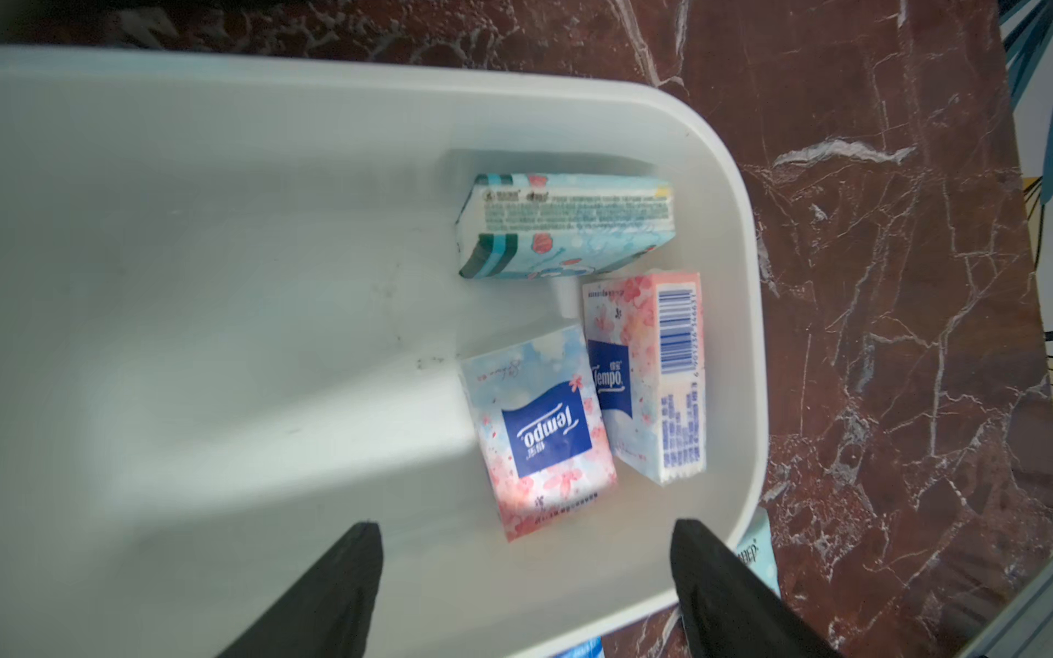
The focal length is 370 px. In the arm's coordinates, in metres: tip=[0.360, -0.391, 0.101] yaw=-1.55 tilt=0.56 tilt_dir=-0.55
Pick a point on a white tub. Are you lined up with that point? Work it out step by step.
White tub: at (239, 313)
Where the gripper would land: (481, 462)
Error right in the picture: about -0.088 m
Error up in the picture: about 0.056 m
Picture right, in the arm's axes = (cos(yaw), sin(yaw)) = (cos(-1.55), sin(-1.55)) = (0.021, -1.000)
Picture up, in the arm's axes = (-sin(yaw), cos(yaw)) = (1.000, 0.021)
Move = error right * picture right + error up * picture up = -0.088 * (0.021, -1.000) + 0.056 * (1.000, 0.021) = (0.054, 0.089) m
Goal = tip + move = (0.360, -0.391) + (0.054, 0.089) = (0.414, -0.302) m
Length of the move = sqrt(0.054^2 + 0.089^2) = 0.104 m
Lined up (within 0.02 m)? 0.104 >= 0.02, so no
